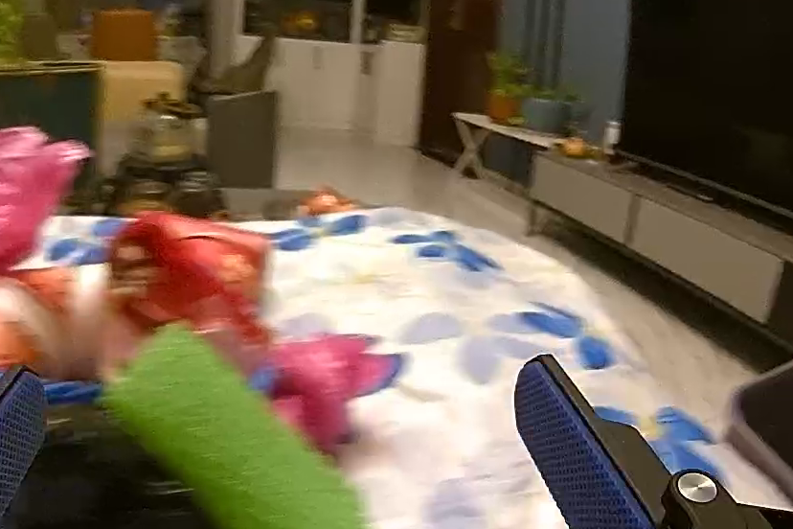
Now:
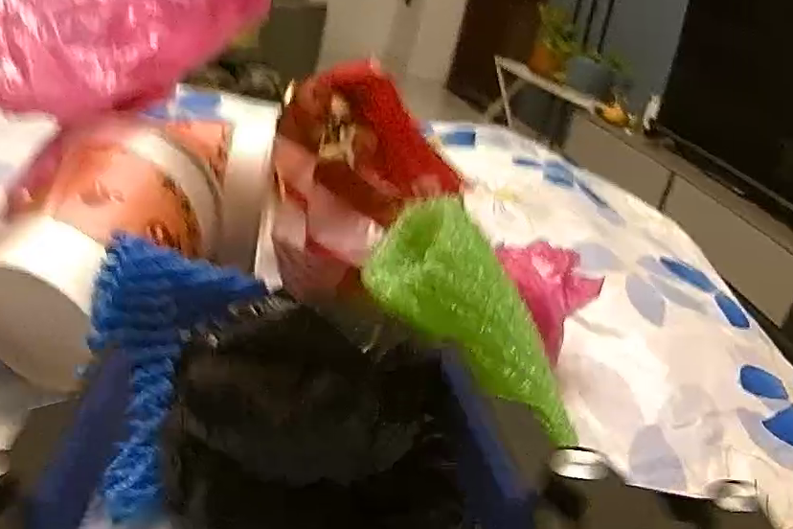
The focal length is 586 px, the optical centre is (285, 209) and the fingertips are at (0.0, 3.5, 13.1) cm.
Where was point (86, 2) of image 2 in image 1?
out of view
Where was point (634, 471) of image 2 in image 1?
[423, 521]
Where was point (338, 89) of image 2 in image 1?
[130, 239]
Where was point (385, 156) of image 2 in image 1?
[171, 281]
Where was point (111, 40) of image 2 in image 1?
out of view
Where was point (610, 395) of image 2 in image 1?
[412, 457]
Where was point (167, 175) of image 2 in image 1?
[13, 319]
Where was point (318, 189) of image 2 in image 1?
[120, 318]
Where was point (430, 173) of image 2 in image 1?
[211, 289]
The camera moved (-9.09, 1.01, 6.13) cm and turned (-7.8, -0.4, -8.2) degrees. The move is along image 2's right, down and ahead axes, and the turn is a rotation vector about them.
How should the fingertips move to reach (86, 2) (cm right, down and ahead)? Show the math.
Same point in image 1: out of view, so can't triangulate
Depth ≈ 20.6 cm
Right of the camera ≈ -7.6 cm
Down from the camera ≈ -8.0 cm
Offset = (right, down, depth) - fingertips = (-7.6, -8.0, 20.6) - (0.0, 3.5, 13.1) = (-7.6, -11.5, 7.5) cm
If I closed now, would that point be between the fingertips? no
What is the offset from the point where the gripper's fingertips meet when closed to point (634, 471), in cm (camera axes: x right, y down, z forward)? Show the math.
Same point in image 1: (423, 521)
Lens distortion: too large to triangulate
Depth ≈ 17.6 cm
Right of the camera ≈ 13.2 cm
Down from the camera ≈ 9.9 cm
Offset = (right, down, depth) - fingertips = (13.2, 9.9, 17.6) - (0.0, 3.5, 13.1) = (13.2, 6.4, 4.5) cm
If I closed now, would that point be between the fingertips? no
